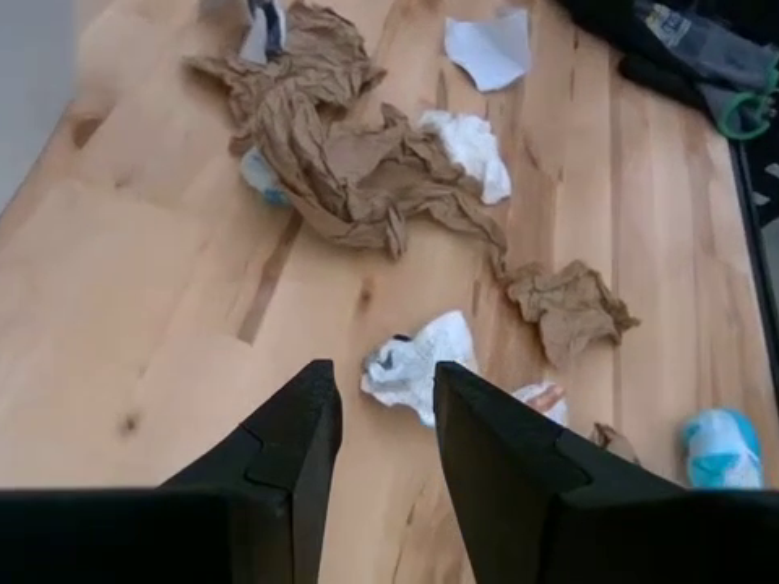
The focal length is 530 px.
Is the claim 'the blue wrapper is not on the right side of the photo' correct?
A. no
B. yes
A.
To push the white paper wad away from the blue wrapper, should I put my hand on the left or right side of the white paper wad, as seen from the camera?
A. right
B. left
A.
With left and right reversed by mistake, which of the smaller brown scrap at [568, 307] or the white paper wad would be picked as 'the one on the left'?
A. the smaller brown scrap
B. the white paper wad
A.
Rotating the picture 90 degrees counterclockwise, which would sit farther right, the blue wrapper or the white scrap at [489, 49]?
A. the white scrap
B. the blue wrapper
B.
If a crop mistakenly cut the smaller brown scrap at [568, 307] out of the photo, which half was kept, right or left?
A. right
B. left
B.
